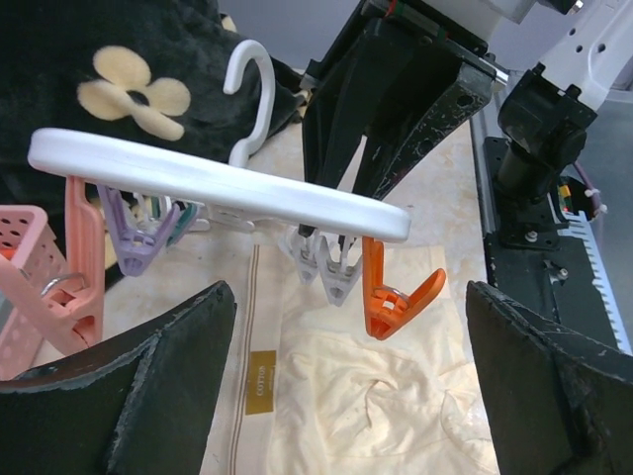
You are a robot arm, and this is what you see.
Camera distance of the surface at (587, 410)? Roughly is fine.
Approximately 3 inches.
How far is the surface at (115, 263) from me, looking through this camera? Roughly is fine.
Somewhere near 18 inches.
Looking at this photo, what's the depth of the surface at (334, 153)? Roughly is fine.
Roughly 9 inches from the viewpoint.
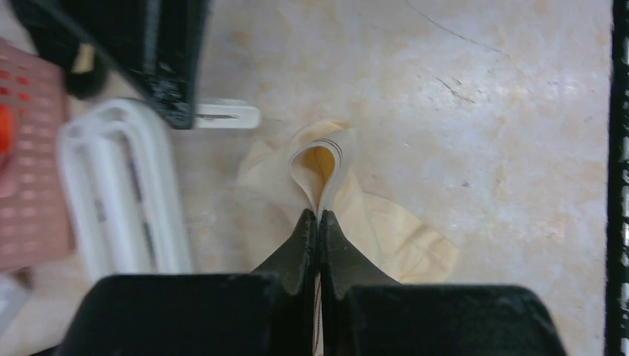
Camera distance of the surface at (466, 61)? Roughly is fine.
Approximately 9 inches.
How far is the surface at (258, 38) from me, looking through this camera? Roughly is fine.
Somewhere near 11 inches.
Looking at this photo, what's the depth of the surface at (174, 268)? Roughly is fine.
Roughly 7 inches from the viewpoint.
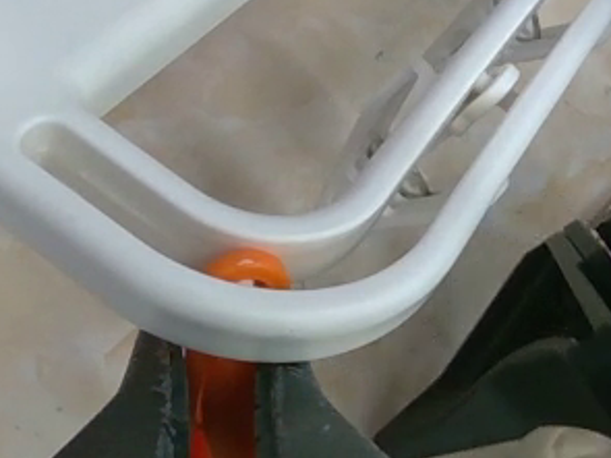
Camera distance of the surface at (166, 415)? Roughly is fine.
Approximately 4 inches.
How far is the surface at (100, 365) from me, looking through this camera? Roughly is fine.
Somewhere near 10 inches.
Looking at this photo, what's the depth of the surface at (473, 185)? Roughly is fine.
Roughly 5 inches from the viewpoint.
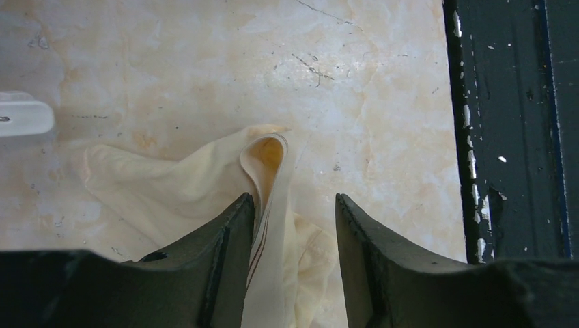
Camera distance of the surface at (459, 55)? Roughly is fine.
Approximately 8 inches.
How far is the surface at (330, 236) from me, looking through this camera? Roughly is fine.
Somewhere near 7 inches.
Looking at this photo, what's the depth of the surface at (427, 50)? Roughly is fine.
Roughly 8 inches from the viewpoint.
